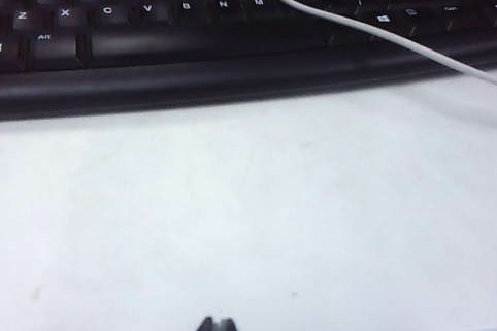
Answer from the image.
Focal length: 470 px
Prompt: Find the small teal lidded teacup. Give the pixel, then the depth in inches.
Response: I can't spot any small teal lidded teacup.

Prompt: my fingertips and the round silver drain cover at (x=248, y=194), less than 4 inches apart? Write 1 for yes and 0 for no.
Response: This image doesn't seem to have a round silver drain cover in it.

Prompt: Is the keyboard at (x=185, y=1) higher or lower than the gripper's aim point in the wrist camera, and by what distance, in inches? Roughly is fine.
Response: A correction of 1 inch up.

